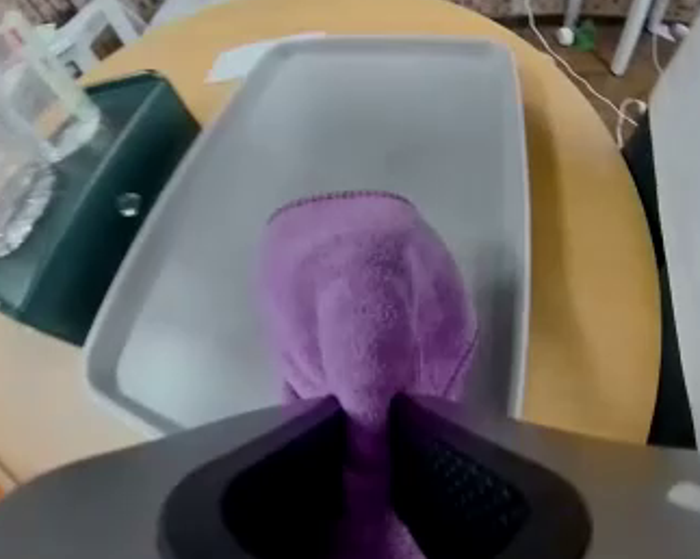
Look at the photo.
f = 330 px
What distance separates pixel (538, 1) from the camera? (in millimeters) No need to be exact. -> About 1250 millimeters.
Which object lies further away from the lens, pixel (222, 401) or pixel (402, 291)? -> Pixel (222, 401).
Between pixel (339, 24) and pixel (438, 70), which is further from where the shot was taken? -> Pixel (339, 24).
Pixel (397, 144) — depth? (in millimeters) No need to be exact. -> About 238 millimeters.
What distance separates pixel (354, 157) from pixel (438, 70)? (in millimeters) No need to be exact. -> About 133 millimeters.
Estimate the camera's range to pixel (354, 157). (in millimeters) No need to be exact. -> About 240 millimeters.
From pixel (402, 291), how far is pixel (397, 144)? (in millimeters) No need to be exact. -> About 171 millimeters.
